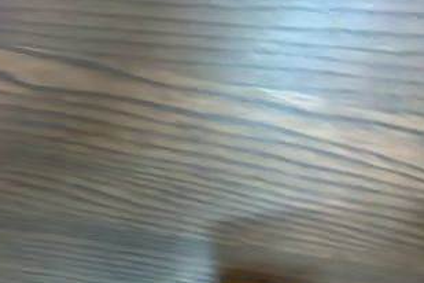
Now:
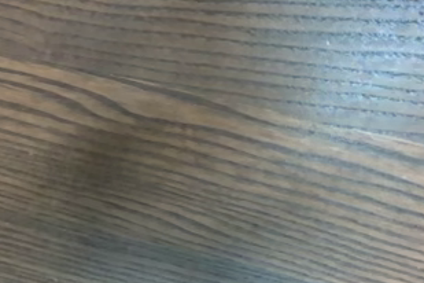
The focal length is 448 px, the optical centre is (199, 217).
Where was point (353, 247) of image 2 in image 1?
[263, 207]
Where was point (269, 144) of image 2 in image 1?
[171, 108]
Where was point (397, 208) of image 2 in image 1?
[302, 164]
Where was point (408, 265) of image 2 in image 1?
[317, 220]
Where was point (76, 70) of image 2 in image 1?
out of view
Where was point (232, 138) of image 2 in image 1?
[132, 103]
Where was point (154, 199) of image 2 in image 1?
[58, 173]
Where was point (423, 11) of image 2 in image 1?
out of view
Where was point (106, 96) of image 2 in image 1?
out of view
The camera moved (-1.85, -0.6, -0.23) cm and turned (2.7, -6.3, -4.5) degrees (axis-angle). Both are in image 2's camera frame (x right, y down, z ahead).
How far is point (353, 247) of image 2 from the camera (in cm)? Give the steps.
In image 1: (263, 207)
Lens distortion: small
Without the rotation = (263, 207) rotated by (-2.7, 6.3, 4.5) degrees = (314, 235)
Shift in x = 314 − 353 = -39 px
Pixels from centre = 314 − 199 = 115 px
Depth = (focal length × move right − pixels from centre × move ahead) / shift = (448 × (-1.85) − 115 × (-0.23)) / (-39) = (-828.8 − (-26.45)) / (-39) = -802.35 / (-39) = 20.6 cm
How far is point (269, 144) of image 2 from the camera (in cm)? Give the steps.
In image 1: (171, 108)
Lens distortion: small
Without the rotation = (171, 108) rotated by (-2.7, 6.3, 4.5) degrees = (228, 130)
Shift in x = 228 − 269 = -41 px
Pixels from centre = 228 − 199 = 29 px
Depth = (focal length × move right − pixels from centre × move ahead) / shift = (448 × (-1.85) − 29 × (-0.23)) / (-41) = (-828.8 − (-6.67)) / (-41) = -822.13 / (-41) = 20.1 cm
